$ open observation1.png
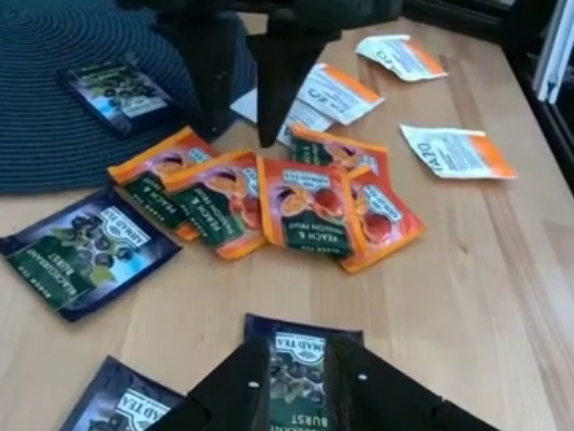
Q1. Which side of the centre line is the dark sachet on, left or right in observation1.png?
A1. left

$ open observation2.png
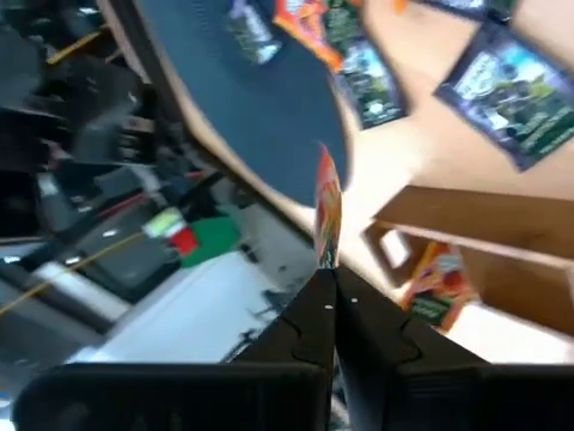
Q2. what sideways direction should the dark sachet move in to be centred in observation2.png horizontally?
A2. left

